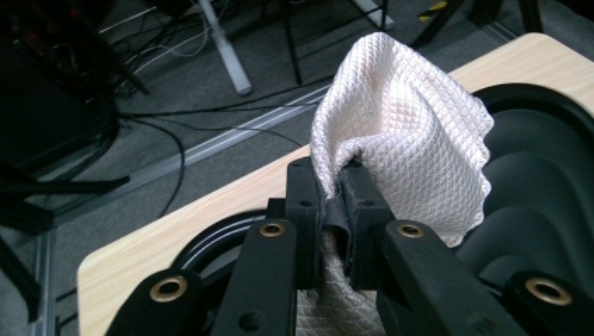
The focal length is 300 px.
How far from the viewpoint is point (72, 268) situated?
112.9 cm

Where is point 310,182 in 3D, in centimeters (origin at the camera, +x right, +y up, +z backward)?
(0.5, -0.4, -9.0)

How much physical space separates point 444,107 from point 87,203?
1473 mm

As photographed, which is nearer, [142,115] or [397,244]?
[397,244]

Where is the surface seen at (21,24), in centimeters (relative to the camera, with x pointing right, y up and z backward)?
(-118.1, 61.9, -130.4)

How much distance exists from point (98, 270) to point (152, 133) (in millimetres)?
1085

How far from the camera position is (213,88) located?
1458 mm

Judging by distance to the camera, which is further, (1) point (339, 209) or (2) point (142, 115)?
(2) point (142, 115)

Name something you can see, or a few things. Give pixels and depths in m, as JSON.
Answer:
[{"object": "white cloth", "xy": [412, 140], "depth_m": 0.101}]

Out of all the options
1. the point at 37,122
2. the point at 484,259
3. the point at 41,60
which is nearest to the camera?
the point at 484,259

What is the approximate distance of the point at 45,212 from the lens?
121.9 cm

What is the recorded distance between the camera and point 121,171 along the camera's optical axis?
1.314 m

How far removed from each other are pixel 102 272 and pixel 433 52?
1.379 m

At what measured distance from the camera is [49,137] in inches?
50.05

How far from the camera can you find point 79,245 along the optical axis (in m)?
1.171

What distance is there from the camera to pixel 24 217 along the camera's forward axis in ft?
3.754

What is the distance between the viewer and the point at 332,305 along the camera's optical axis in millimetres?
84

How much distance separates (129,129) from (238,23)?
2.693 feet
